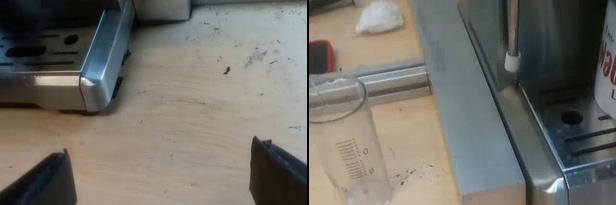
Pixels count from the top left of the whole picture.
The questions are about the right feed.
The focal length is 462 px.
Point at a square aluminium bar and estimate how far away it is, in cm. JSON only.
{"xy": [461, 103], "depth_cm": 41.6}
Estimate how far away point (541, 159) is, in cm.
36.1
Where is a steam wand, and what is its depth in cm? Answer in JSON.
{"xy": [512, 19], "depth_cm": 36.9}
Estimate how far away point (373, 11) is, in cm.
58.6
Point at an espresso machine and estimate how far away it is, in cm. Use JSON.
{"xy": [557, 11], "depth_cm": 38.0}
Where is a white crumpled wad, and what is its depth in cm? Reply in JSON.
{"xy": [379, 16], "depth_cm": 58.3}
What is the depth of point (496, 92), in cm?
42.3
